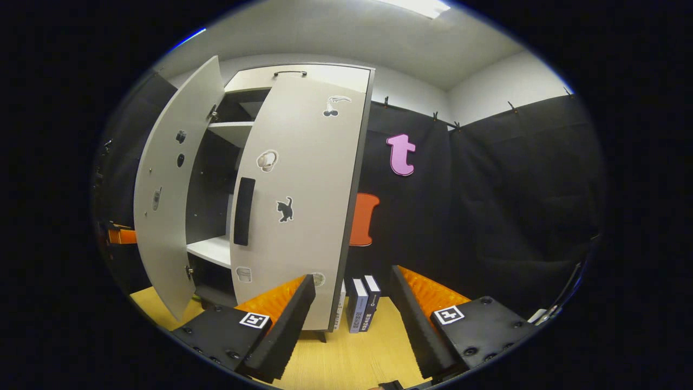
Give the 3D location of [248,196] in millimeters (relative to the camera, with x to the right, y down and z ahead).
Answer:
(-183, -6, 282)

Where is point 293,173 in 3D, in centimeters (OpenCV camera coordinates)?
(-11.7, -6.4, 35.9)

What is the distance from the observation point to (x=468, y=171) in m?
0.92

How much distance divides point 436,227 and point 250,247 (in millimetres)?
1006

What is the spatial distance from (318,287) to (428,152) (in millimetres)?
1064

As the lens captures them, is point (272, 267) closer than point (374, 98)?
Yes

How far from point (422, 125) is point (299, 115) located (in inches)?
39.07

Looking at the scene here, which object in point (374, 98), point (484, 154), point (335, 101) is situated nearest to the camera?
point (335, 101)

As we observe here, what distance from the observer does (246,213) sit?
28.0 cm

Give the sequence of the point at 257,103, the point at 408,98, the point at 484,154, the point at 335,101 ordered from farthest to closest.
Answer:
the point at 408,98 → the point at 484,154 → the point at 257,103 → the point at 335,101

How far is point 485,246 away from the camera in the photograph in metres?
0.71

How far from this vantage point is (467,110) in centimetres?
134.2

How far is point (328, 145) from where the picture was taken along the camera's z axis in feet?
1.26

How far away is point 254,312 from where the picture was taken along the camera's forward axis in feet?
0.23

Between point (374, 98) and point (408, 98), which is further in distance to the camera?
point (408, 98)

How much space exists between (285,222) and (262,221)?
5.1 cm

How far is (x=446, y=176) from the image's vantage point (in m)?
0.98

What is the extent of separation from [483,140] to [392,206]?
0.81 metres

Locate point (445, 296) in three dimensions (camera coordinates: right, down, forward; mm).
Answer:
(63, 71, 81)

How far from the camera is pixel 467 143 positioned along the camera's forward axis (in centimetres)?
93.5

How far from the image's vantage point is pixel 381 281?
3.051 feet

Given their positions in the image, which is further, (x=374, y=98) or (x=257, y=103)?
(x=374, y=98)

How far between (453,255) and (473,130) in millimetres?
973
